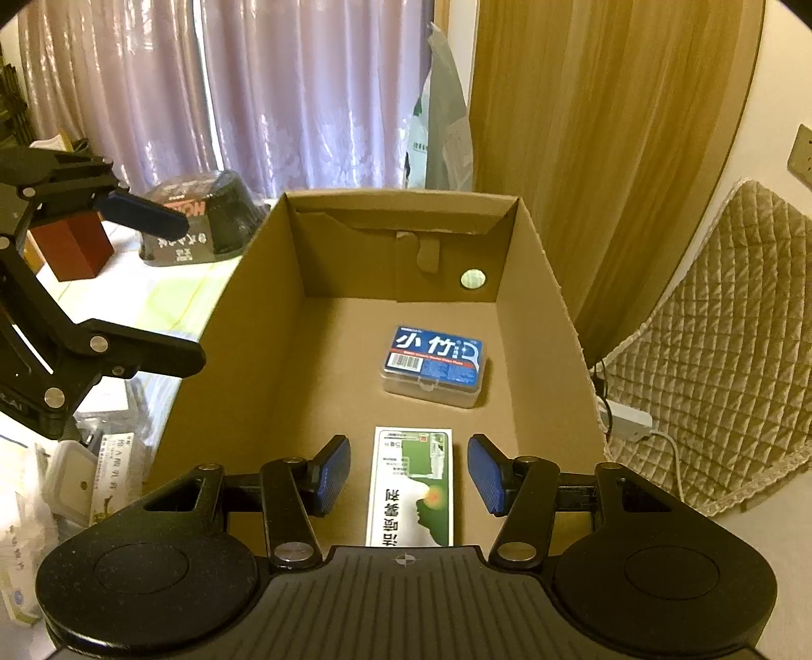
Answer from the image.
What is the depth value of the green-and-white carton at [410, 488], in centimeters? Roughly 23.9 centimeters
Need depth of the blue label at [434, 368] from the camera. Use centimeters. Roughly 30.0 centimeters
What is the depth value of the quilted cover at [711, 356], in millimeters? Roughly 471 millimeters
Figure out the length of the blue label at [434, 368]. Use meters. Roughly 0.076 meters
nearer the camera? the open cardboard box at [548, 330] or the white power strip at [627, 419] The open cardboard box
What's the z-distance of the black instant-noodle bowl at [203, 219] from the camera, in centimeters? Roughly 40.3 centimeters
